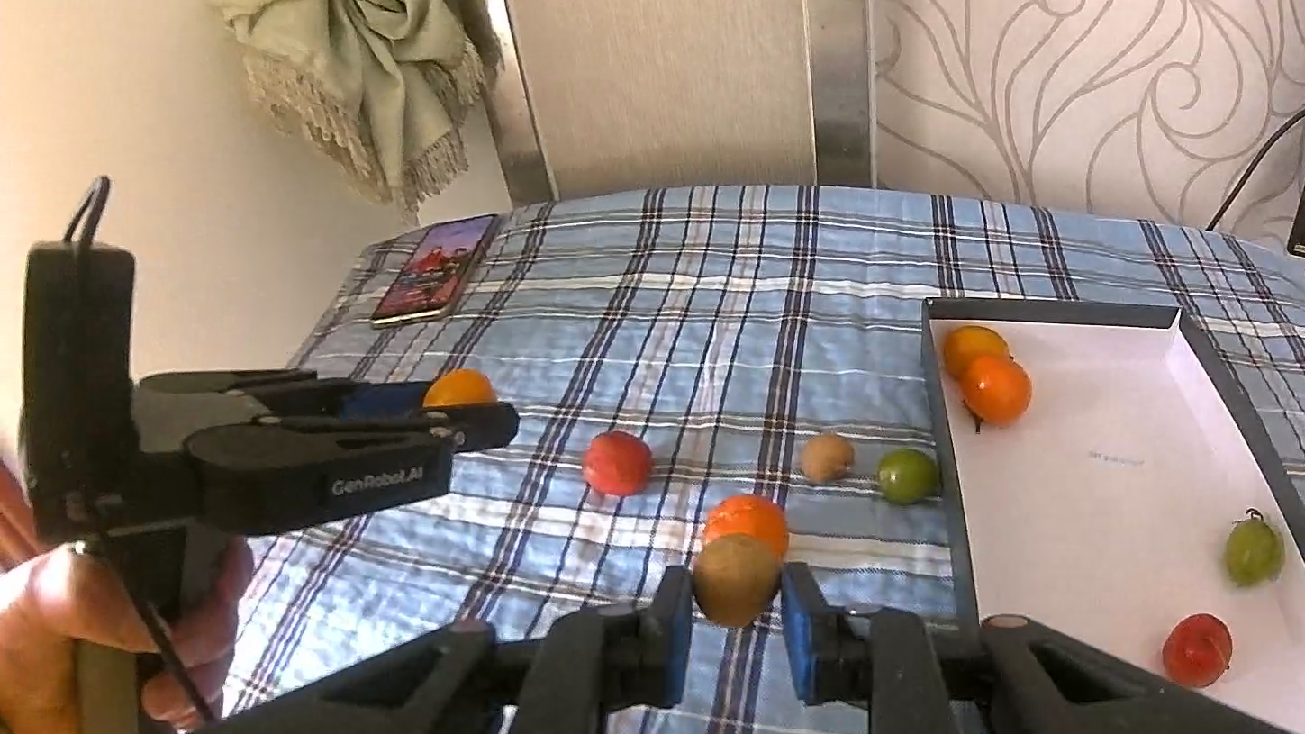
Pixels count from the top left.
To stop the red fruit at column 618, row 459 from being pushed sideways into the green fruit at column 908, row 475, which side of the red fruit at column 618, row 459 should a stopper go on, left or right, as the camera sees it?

Right

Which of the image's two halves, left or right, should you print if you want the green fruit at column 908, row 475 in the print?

Right

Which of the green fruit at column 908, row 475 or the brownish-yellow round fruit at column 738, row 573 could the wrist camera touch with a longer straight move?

The green fruit

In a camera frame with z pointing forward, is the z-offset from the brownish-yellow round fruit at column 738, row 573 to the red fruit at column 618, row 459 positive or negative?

Positive

